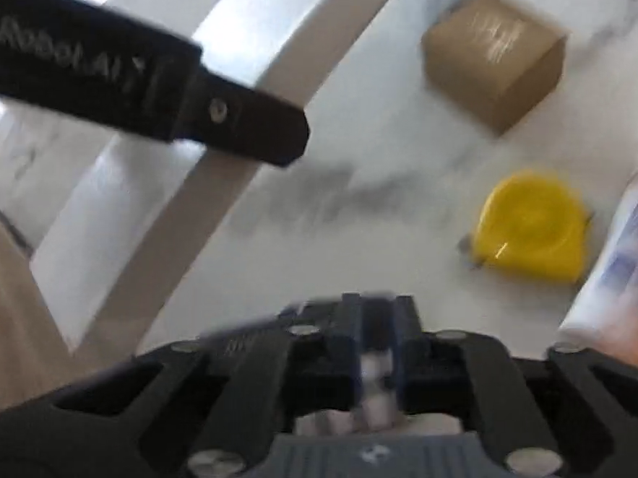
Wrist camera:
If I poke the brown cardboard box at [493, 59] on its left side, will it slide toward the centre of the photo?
No
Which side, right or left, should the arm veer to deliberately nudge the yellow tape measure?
Right
